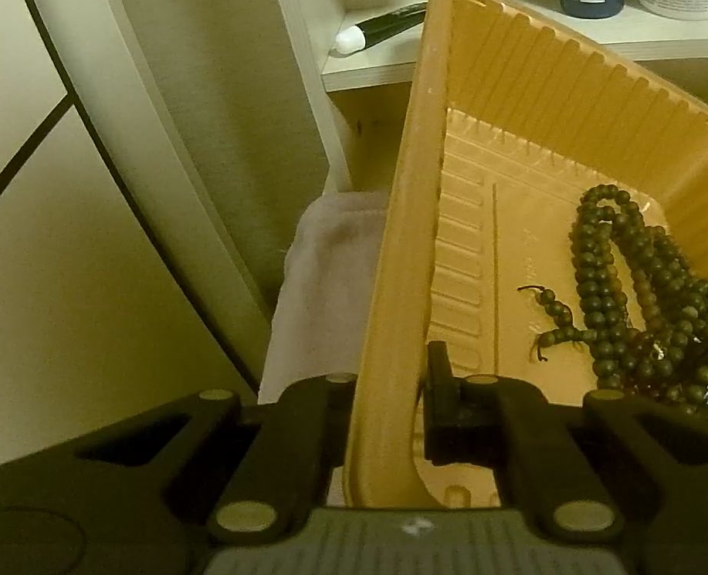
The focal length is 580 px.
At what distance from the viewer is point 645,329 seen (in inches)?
9.25

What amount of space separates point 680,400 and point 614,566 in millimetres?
176

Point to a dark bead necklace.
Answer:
[632,295]

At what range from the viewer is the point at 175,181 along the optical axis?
18.42 inches

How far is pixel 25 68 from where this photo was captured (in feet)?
1.118

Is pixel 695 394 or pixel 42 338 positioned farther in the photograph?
pixel 42 338

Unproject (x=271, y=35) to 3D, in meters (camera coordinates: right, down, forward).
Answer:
(-0.066, -0.188, 0.404)

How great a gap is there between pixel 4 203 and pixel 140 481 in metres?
0.345

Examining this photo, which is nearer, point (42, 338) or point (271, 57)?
point (42, 338)

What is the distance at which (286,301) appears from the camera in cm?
33.8

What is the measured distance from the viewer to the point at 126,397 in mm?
461

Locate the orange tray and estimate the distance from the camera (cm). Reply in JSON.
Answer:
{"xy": [555, 109], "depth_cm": 28.6}

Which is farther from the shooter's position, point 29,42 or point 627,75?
point 29,42

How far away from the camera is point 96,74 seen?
38.7 centimetres

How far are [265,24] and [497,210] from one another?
0.824 ft

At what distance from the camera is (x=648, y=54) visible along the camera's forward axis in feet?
0.904

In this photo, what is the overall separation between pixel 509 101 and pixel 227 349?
463mm

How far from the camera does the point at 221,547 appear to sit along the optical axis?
59 mm

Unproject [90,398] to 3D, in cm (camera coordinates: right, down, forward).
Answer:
(-20.7, 9.1, 41.5)
